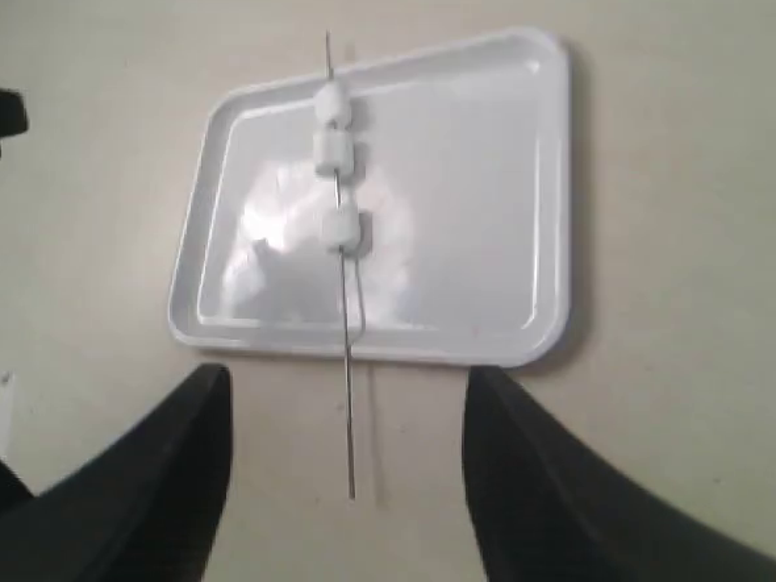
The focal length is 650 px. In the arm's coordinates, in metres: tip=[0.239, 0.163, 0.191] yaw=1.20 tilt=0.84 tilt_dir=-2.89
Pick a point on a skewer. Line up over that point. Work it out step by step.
Skewer: at (349, 411)
Going straight down, the gripper lands at: (596, 426)
Error right in the image ≈ -0.126 m
Error up in the image ≈ 0.007 m
Image right, in the arm's axes = (cos(yaw), sin(yaw)) = (cos(1.20), sin(1.20)) = (0.362, 0.932)
Image up, in the arm's axes = (-sin(yaw), cos(yaw)) = (-0.932, 0.362)
Move = error right × image right + error up × image up = -0.126 × (0.362, 0.932) + 0.007 × (-0.932, 0.362) = (-0.052, -0.115) m
New position = tip + move = (0.239, 0.163) + (-0.052, -0.115) = (0.187, 0.048) m
Length of the move = √((-0.052)² + (-0.115)²) = 0.126 m
Lined up to begin with (within 0.02 m)? 0.126 ≥ 0.02, so no
